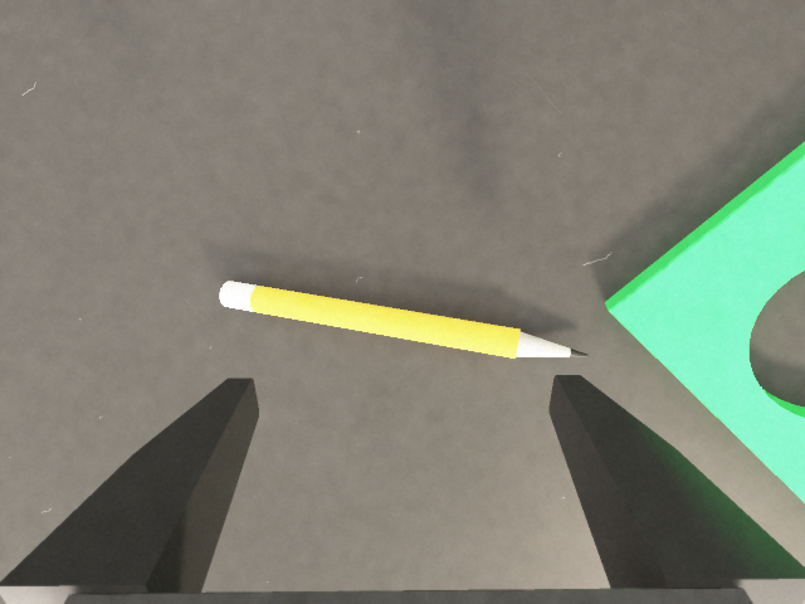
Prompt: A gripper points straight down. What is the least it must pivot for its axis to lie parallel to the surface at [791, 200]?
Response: 90°.

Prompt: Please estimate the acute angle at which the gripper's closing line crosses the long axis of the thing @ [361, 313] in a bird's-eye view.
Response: 5°.

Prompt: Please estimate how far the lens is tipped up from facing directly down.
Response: 23°.

